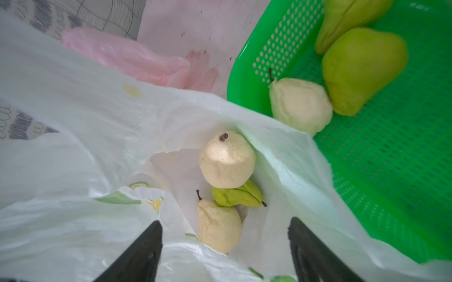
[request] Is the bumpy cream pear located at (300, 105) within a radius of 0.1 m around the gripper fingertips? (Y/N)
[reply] N.
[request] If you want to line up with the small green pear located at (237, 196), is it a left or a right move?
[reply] right
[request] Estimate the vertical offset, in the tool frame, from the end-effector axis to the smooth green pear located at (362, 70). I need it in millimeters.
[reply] up 73
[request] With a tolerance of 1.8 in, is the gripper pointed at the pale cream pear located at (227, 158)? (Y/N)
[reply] Y.
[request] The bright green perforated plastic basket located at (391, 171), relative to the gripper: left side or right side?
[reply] right
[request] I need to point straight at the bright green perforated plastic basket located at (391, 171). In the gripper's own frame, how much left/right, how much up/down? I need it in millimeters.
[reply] right 209; down 36
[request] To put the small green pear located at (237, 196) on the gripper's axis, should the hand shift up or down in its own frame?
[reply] down
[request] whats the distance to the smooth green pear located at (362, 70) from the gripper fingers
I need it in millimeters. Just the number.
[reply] 196
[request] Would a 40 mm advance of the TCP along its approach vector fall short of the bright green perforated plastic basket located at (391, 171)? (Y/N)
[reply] Y.
